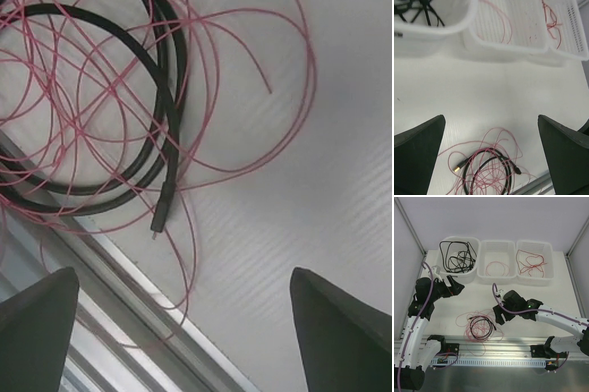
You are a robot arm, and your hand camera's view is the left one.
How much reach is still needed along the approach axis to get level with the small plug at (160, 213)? About 0.087 m, forward only.
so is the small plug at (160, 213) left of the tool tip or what yes
